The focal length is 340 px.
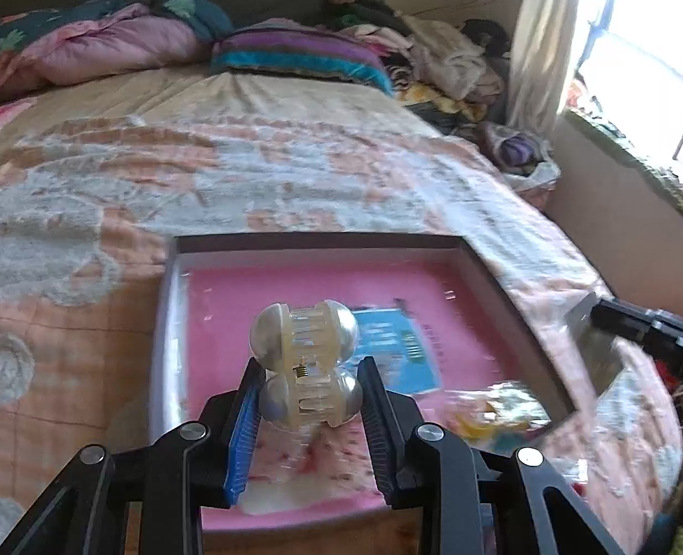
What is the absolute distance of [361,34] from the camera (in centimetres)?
125.4

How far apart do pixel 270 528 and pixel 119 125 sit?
60.0 centimetres

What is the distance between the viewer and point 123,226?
0.955 ft

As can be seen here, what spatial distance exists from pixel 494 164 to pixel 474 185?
96.4 centimetres

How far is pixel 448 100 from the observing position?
1.51 meters

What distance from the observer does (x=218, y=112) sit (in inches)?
23.38

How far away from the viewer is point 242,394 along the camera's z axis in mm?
91

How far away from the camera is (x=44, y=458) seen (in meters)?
0.13

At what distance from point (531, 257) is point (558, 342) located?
15.8 centimetres

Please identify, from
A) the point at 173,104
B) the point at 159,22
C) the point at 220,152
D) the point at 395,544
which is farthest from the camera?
the point at 159,22

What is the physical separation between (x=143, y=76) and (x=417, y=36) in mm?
1365

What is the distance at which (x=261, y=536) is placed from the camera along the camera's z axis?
0.15 m

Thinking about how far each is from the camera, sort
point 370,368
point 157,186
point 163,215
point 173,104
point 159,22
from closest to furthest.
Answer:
1. point 370,368
2. point 163,215
3. point 157,186
4. point 173,104
5. point 159,22

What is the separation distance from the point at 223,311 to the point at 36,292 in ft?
0.60

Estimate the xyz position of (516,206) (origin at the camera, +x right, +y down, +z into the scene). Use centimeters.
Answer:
(33.6, -13.6, 57.6)

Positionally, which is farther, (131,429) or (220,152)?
(220,152)

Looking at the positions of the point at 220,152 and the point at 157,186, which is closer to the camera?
the point at 157,186

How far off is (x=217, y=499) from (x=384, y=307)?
25.3 centimetres

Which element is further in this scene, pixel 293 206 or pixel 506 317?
pixel 293 206

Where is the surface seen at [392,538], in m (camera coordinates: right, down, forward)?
(0.036, 0.161, 0.163)

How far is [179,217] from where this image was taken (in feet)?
1.07

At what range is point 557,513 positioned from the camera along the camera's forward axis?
52mm

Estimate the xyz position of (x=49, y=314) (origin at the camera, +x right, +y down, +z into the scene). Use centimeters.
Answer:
(-23.9, 2.9, 20.1)
